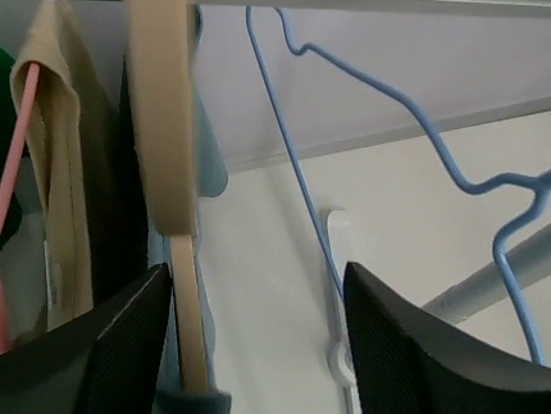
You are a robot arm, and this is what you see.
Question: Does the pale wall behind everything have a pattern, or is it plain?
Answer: Plain, with no pattern

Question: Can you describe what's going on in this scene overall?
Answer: Fabric items in tan, dark and blue-grey tones hang on the left, close to the camera. Thin blue and pink pieces that look like clothes hangers are also in view, against a pale background with a grey pole on the right. Two black gripper fingers reach in from the bottom.

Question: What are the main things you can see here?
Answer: Hanging fabrics, blue and pink hanger-like pieces, a grey pole, a white bar, black gripper fingers

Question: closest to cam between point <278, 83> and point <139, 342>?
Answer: Point <139, 342>.

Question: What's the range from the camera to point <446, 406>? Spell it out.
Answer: Seven centimetres.

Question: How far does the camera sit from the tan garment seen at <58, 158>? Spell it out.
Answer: Twenty-three centimetres.

